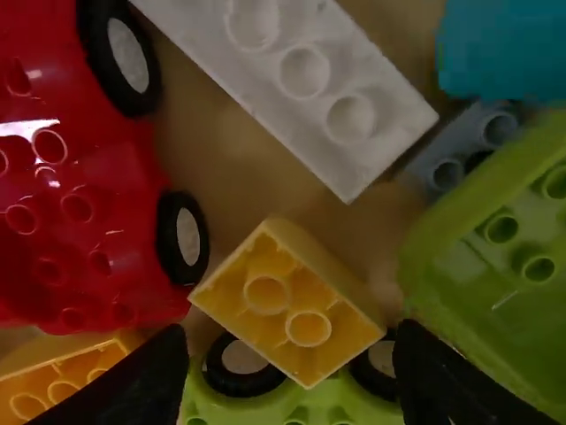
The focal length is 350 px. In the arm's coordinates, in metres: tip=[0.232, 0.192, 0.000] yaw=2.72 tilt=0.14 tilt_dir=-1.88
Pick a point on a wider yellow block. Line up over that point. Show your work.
Wider yellow block: pixel (281, 294)
Going straight down, the gripper lands at: (292, 335)
Offset right in the image ≈ -0.003 m
Offset up in the image ≈ 0.012 m
Image right, in the arm's axes = (cos(yaw), sin(yaw)) = (cos(2.72), sin(2.72)) = (-0.912, 0.409)
Image up, in the arm's axes = (-sin(yaw), cos(yaw)) = (-0.409, -0.912)
Move = offset right × image right + offset up × image up = -0.003 × (-0.912, 0.409) + 0.012 × (-0.409, -0.912) = (-0.002, -0.012) m
Target = tip + move = (0.232, 0.192) + (-0.002, -0.012) = (0.230, 0.180) m
Distance to move = √((-0.002)² + (-0.012)²) = 0.012 m
Lined up already (within 0.02 m)? 0.012 < 0.02, so yes
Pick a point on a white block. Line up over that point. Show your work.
White block: pixel (295, 61)
Going straight down, the gripper lands at: (292, 335)
Offset right in the image ≈ 0.001 m
Offset up in the image ≈ 0.072 m
Image right, in the arm's axes = (cos(yaw), sin(yaw)) = (cos(2.72), sin(2.72)) = (-0.912, 0.409)
Image up, in the arm's axes = (-sin(yaw), cos(yaw)) = (-0.409, -0.912)
Move = offset right × image right + offset up × image up = 0.001 × (-0.912, 0.409) + 0.072 × (-0.409, -0.912) = (-0.030, -0.065) m
Target = tip + move = (0.232, 0.192) + (-0.030, -0.065) = (0.202, 0.127) m
Distance to move = √((-0.030)² + (-0.065)²) = 0.072 m
Lined up already (within 0.02 m)? 0.072 ≥ 0.02, so no
